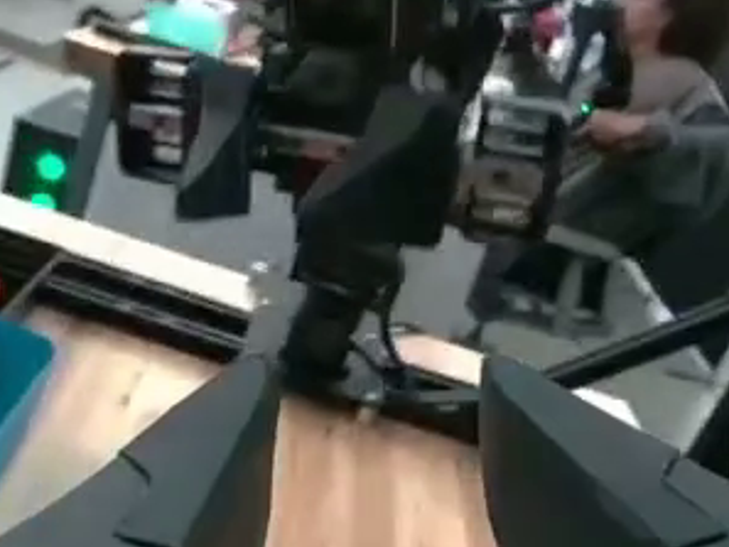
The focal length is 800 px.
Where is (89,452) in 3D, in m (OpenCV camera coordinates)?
(-0.184, 0.119, 0.520)

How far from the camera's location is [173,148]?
1.140ft

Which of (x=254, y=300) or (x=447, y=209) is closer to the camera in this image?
(x=447, y=209)

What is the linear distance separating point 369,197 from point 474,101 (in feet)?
0.216

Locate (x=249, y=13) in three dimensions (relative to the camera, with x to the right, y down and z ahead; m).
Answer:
(-0.314, -0.703, 2.116)

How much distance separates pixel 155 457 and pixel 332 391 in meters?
0.605

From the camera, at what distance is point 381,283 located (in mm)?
648

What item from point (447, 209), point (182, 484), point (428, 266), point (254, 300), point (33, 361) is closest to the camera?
point (182, 484)

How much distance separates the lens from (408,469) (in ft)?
2.081

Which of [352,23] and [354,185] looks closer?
[354,185]

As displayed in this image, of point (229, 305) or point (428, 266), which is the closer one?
point (229, 305)

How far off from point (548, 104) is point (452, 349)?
565 millimetres

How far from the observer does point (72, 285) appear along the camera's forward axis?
0.667 metres

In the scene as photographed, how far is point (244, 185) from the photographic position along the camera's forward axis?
0.996 feet

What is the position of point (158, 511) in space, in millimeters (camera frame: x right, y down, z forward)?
(-17, 19, 63)

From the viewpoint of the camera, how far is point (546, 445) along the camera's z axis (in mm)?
80

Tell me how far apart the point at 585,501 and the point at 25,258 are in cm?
65.5

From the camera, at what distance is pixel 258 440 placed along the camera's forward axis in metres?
0.087

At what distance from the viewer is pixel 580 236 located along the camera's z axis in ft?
6.885

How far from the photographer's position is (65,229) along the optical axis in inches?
30.28

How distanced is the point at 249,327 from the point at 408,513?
0.224m

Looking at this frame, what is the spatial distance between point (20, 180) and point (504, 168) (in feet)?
6.538

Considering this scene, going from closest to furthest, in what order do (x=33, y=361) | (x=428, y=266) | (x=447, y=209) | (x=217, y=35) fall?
(x=447, y=209)
(x=33, y=361)
(x=428, y=266)
(x=217, y=35)
